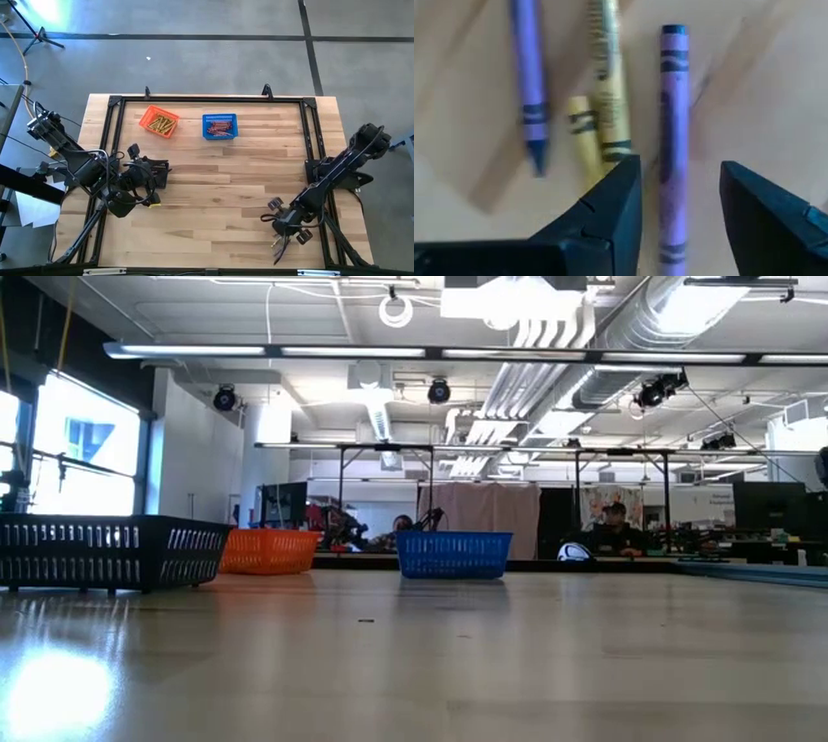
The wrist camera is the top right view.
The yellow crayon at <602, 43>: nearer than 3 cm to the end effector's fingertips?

No

